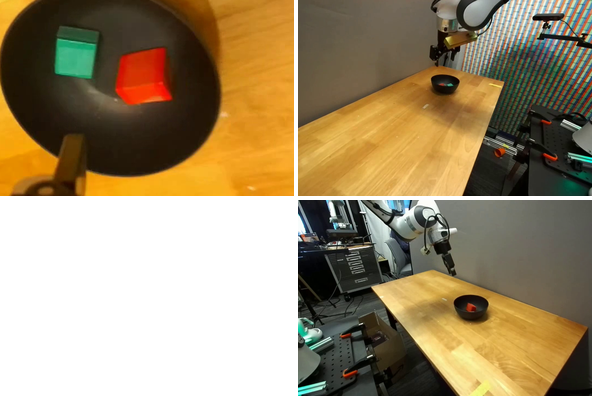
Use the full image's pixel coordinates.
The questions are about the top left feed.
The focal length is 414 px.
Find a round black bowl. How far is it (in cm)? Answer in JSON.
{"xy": [128, 140], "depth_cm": 38.1}
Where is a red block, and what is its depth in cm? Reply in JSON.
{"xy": [142, 75], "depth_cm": 33.4}
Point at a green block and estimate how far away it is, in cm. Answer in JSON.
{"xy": [76, 56], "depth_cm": 34.8}
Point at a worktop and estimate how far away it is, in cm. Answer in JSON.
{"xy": [269, 84], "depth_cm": 34.9}
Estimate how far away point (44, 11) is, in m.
0.306
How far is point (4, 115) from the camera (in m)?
0.441
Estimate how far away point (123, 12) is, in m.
0.335
